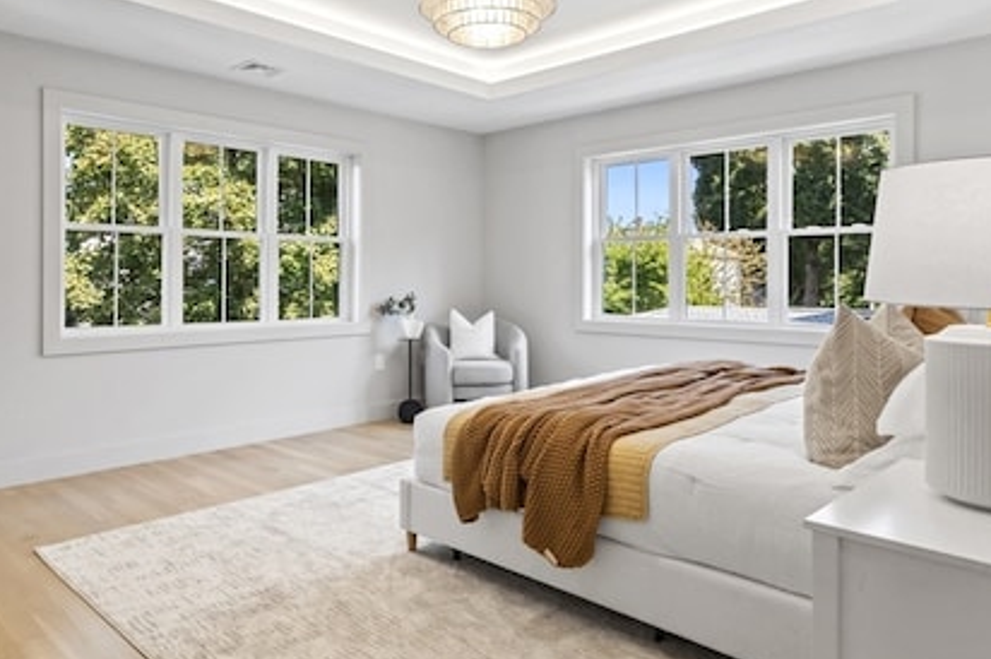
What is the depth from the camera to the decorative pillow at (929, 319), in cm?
307.8
